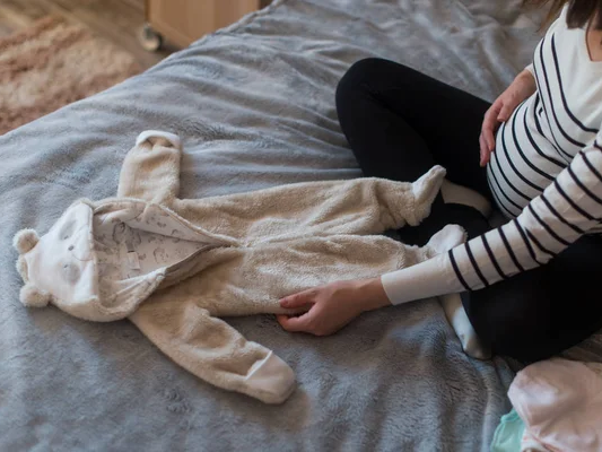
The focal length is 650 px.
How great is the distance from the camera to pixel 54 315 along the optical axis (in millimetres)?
873

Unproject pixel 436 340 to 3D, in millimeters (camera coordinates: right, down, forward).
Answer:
(194, 164, 936)

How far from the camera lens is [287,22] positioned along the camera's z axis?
146 centimetres

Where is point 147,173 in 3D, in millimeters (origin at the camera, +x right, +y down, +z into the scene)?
(-249, -85, 1067)

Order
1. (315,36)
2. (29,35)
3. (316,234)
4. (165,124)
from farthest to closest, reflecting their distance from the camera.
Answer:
(29,35) > (315,36) > (165,124) > (316,234)

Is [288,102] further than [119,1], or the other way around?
[119,1]

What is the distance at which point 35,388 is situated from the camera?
0.81 m

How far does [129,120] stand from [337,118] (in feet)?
1.29

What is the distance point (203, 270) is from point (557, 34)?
611 mm

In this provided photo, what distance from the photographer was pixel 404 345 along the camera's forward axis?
93 centimetres

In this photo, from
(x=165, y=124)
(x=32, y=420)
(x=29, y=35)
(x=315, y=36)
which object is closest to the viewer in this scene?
(x=32, y=420)

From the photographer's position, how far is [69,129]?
1157 mm

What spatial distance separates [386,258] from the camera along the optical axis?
3.25 feet

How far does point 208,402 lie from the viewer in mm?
824

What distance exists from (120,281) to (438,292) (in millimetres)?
435

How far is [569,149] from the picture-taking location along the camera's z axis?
2.88ft

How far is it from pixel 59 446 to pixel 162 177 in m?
0.45

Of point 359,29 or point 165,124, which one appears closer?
point 165,124

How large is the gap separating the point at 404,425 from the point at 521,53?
0.96m

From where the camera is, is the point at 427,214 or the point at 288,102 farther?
the point at 288,102

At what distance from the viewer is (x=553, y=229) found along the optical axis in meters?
0.79

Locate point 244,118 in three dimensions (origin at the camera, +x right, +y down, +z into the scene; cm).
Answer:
(-11, -20, 123)

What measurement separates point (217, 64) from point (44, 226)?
524 mm
